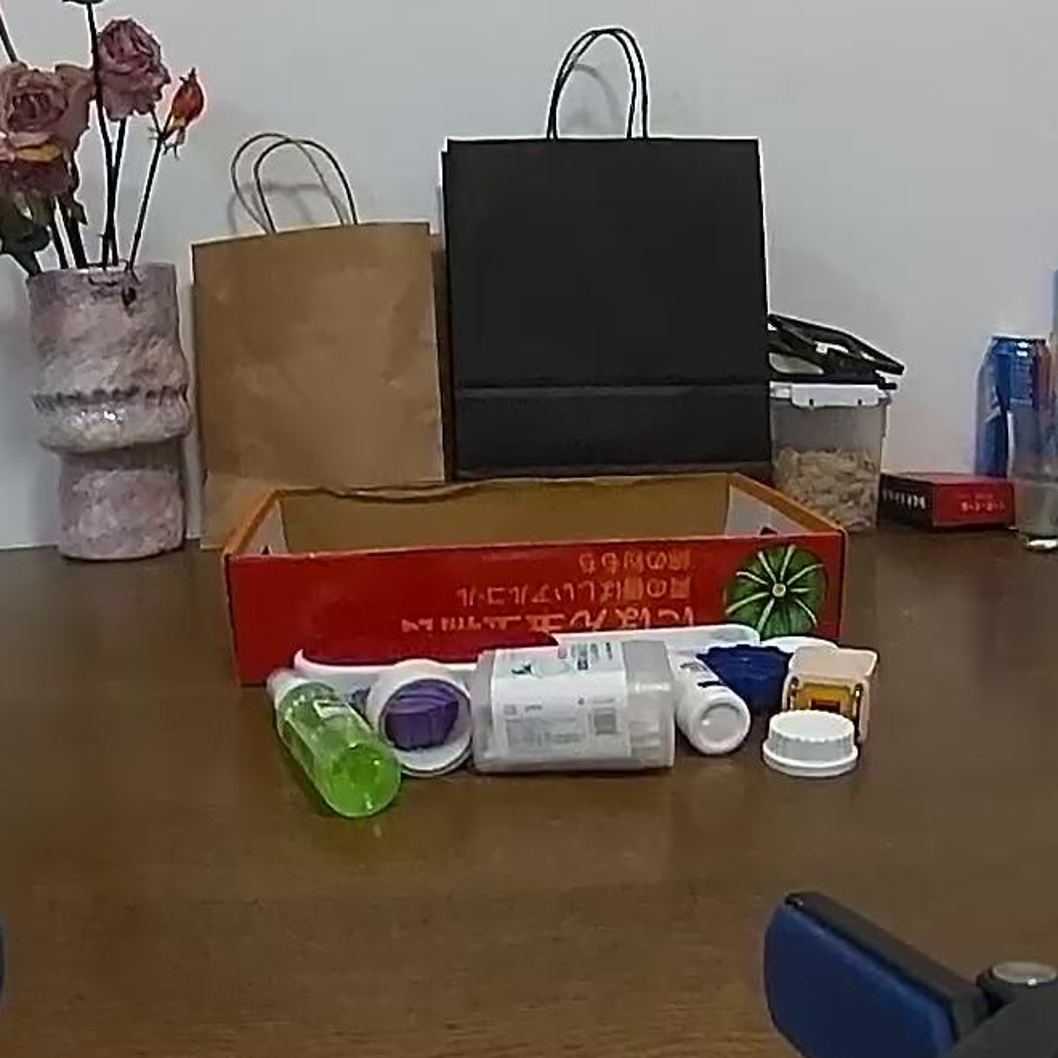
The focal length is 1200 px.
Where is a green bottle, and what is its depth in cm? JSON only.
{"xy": [326, 738], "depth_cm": 47.2}
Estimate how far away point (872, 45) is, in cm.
93.8
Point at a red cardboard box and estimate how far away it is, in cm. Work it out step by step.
Pixel: (486, 563)
Edge pixels: (227, 589), (844, 541)
Apparent span = √((844 - 227)² + (589 - 541)²) = 619 px
Real span ≈ 32.6 cm
Depth = focal length × real span / apparent span = 1200 × 32.6 / 619 = 63.2 cm
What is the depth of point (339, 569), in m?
0.599
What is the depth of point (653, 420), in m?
0.926
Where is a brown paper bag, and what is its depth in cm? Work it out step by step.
Pixel: (316, 324)
Edge pixels: (195, 340), (437, 329)
Apparent span = √((437 - 195)² + (340 - 329)²) = 242 px
Real span ≈ 20.8 cm
Depth = focal length × real span / apparent span = 1200 × 20.8 / 242 = 103.1 cm
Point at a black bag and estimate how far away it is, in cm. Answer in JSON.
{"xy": [601, 266], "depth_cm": 90.2}
